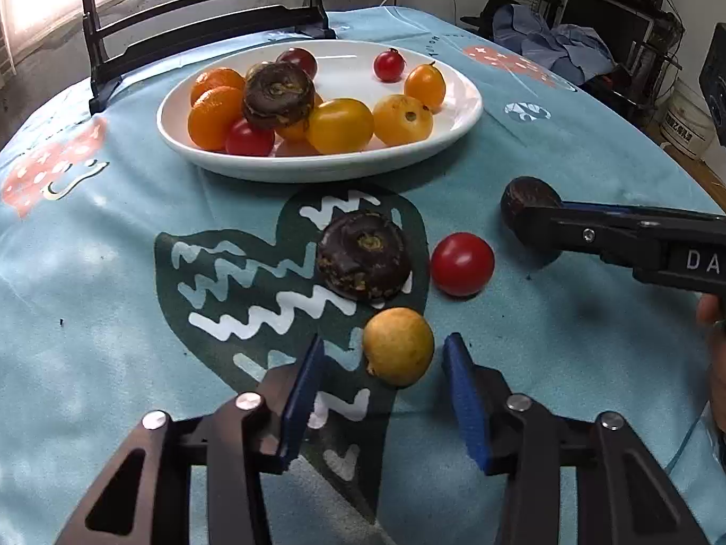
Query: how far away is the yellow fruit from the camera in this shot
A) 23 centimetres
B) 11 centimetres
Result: B
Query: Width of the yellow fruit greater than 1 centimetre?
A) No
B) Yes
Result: B
